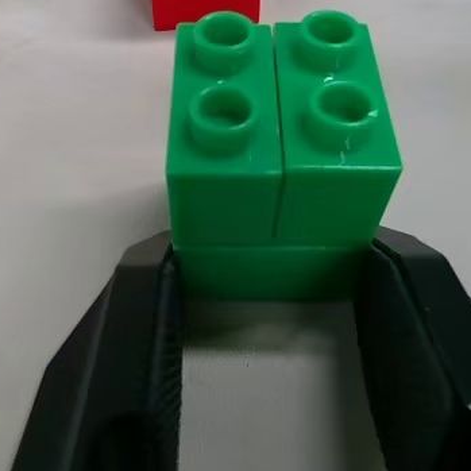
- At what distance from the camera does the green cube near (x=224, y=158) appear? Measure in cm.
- 7.6 centimeters
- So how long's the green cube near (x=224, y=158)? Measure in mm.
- 39 millimeters
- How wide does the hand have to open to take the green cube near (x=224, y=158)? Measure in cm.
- 1.6 centimeters
